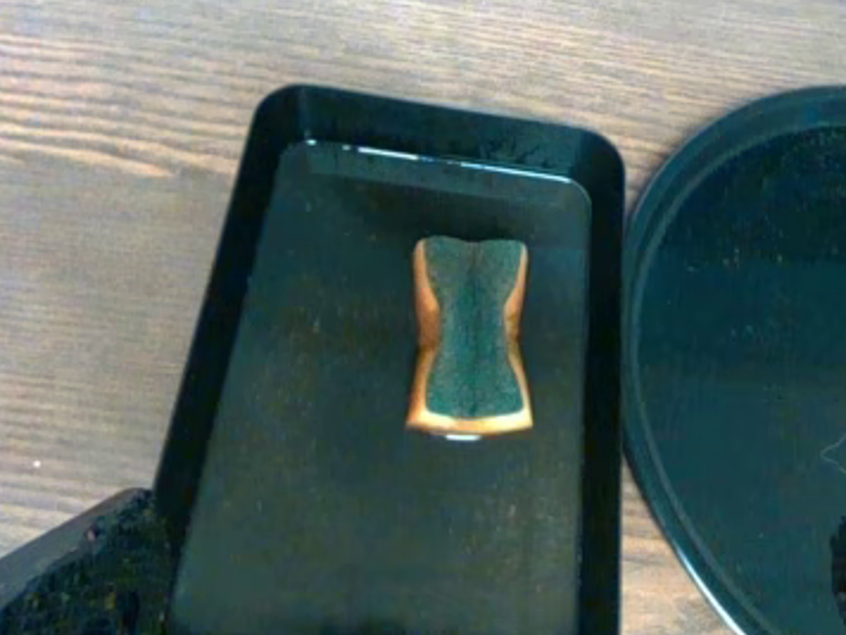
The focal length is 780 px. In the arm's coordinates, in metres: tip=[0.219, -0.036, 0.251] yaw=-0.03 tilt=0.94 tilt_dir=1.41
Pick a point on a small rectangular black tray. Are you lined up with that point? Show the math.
Small rectangular black tray: at (398, 555)
Spot straight below the gripper: (393, 616)
Offset right in the image ≈ 0.000 m
Offset up in the image ≈ 0.024 m
Image right, in the arm's axes = (cos(yaw), sin(yaw)) = (cos(-0.03), sin(-0.03)) = (1.000, -0.030)
Image up, in the arm's axes = (-sin(yaw), cos(yaw)) = (0.030, 1.000)
Move = offset right × image right + offset up × image up = 0.000 × (1.000, -0.030) + 0.024 × (0.030, 1.000) = (0.001, 0.024) m
New position = tip + move = (0.219, -0.036) + (0.001, 0.024) = (0.220, -0.012) m
Distance to move = √(0.001² + 0.024²) = 0.024 m
Lined up (within 0.02 m)? 0.024 ≥ 0.02, so no
